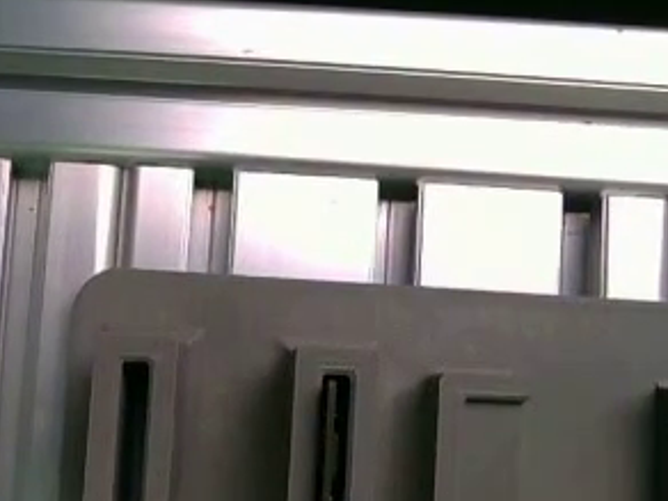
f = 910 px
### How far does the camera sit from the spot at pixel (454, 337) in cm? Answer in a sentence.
It's about 18.8 cm away.

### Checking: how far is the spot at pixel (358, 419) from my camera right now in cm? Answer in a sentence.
It's roughly 16.1 cm from the lens.

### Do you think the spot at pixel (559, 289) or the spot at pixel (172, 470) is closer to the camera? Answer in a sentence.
The spot at pixel (172, 470) sits closer.

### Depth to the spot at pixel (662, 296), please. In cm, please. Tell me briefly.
Estimated at 20.1 cm.

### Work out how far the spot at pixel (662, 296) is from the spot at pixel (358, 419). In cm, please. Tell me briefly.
~7.8 cm

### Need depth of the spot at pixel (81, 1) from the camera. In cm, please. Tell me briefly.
19.2 cm or so.

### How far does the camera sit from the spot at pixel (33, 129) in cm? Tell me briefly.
18.8 cm.

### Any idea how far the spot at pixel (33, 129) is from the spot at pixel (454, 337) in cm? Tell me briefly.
Approximately 9.8 cm.

